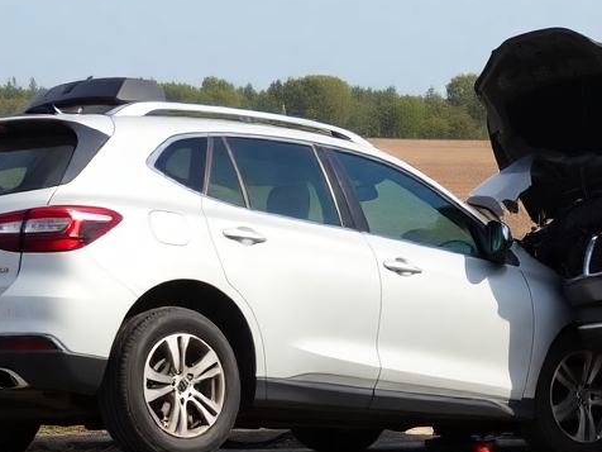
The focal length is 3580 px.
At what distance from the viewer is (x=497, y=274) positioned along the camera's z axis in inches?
760

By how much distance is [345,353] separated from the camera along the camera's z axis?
17401 millimetres

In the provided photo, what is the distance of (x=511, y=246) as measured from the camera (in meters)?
19.7

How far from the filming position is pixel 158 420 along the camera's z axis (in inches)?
633

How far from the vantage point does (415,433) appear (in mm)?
23288

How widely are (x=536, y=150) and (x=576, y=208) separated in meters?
0.63

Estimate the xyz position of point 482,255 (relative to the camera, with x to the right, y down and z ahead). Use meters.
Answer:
(0.98, 0.16, 19.35)

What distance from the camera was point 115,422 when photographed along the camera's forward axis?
51.8 ft

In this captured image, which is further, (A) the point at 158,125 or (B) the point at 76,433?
(B) the point at 76,433

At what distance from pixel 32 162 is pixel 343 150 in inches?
93.4

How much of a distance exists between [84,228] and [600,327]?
4066 mm

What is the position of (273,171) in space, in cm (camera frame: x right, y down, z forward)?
(-13, -27, 1773)

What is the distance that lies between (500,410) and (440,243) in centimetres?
95

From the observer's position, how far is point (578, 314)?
19526 millimetres

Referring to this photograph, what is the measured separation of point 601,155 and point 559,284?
118 centimetres

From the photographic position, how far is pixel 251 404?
1672 cm

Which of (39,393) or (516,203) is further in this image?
(516,203)

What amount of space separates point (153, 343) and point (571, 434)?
4292 mm

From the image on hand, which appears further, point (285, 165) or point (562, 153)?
point (562, 153)

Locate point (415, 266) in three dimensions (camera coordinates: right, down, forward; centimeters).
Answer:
(59, 21, 1835)

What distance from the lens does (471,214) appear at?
19.4 meters
